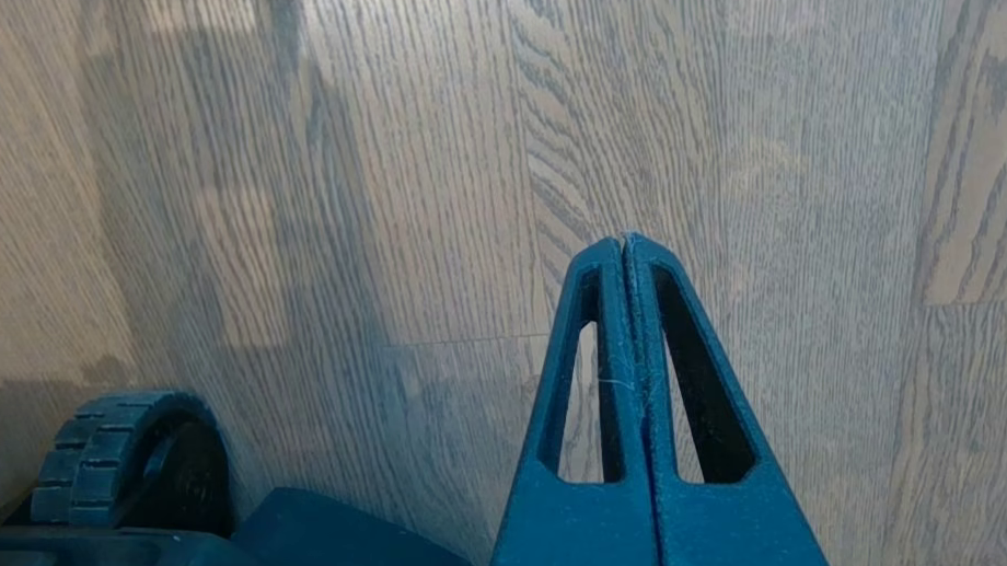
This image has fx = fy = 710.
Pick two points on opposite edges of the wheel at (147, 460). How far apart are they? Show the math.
True size: about 12.8 cm
Edges: (48, 455), (226, 464)
Size in the image = sqrt((226 - 48)^2 + (464 - 455)^2) = 178 px
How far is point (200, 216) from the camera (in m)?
0.484
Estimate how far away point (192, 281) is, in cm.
50.6
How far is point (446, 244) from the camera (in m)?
0.484
